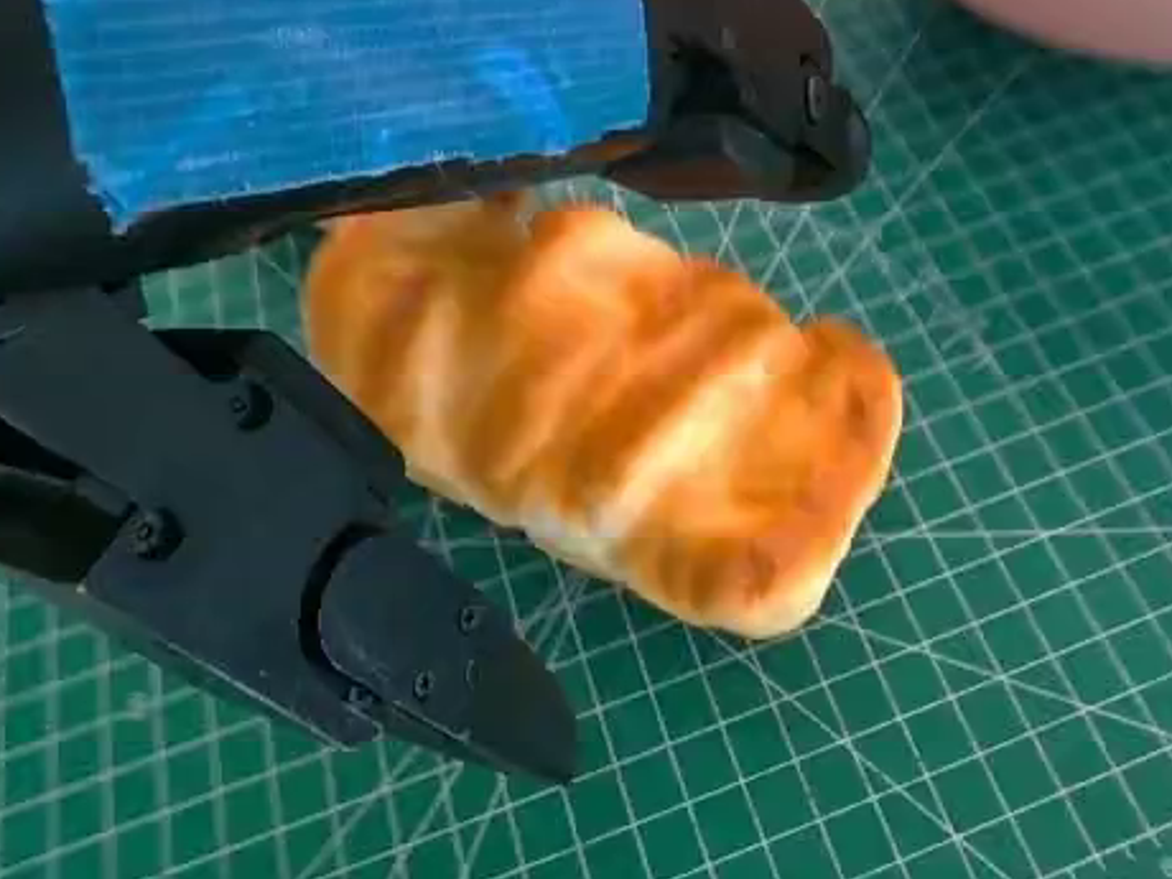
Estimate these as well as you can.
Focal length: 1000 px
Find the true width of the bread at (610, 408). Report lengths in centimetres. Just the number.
5.4
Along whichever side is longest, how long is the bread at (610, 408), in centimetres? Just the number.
10.4
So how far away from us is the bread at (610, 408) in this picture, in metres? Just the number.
0.158
